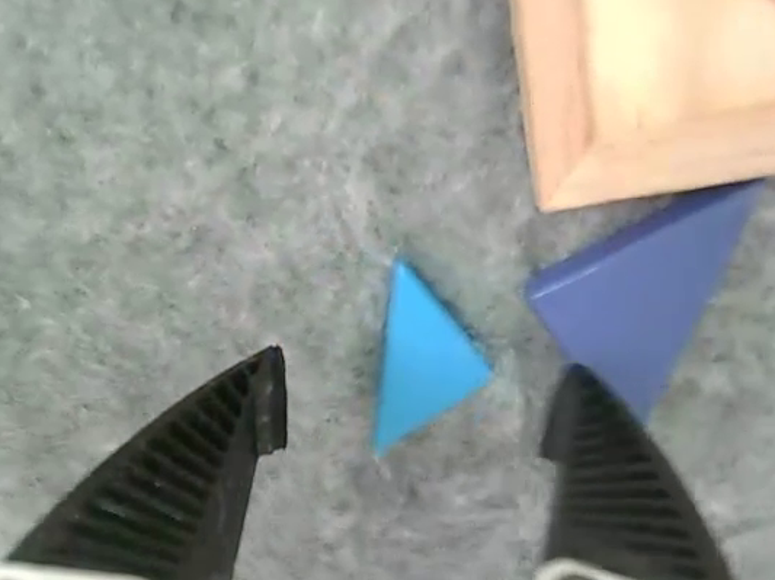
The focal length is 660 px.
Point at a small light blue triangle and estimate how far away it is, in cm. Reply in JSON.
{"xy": [425, 356], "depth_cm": 14.8}
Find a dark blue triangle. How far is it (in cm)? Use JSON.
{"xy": [643, 291], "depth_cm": 13.9}
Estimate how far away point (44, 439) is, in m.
0.18
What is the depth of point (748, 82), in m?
0.12
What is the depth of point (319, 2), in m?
0.12
